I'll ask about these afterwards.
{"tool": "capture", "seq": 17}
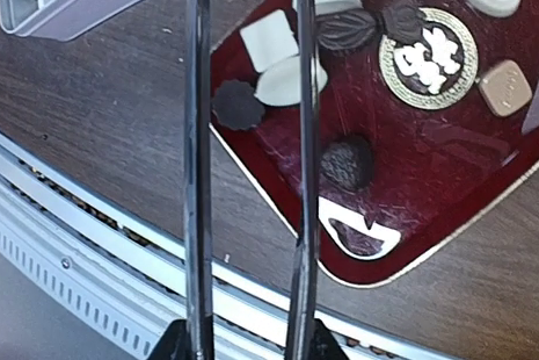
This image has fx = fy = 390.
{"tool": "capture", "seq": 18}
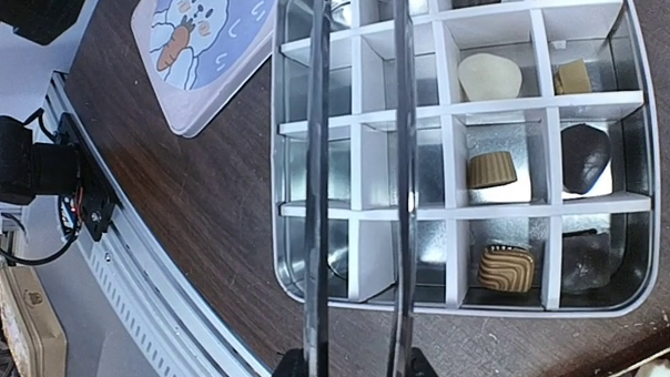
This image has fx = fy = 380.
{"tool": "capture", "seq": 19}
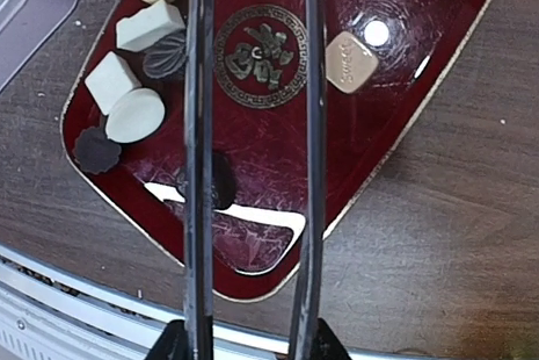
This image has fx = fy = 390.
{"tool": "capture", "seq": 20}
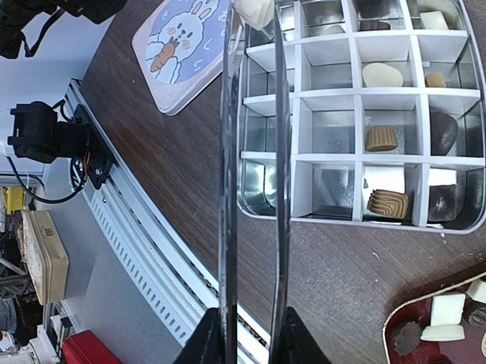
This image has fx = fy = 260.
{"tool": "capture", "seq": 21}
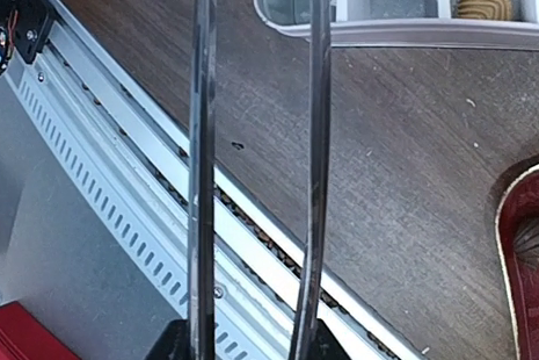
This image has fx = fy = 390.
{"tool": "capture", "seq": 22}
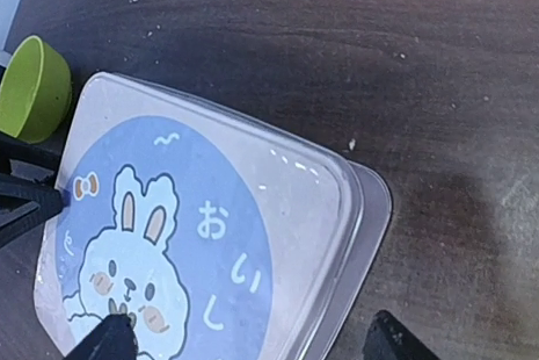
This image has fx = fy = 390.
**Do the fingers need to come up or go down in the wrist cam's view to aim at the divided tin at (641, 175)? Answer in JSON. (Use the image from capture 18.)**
{"answer": "up"}

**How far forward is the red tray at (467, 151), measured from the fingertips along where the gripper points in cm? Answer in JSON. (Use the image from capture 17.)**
{"answer_cm": 10.9}

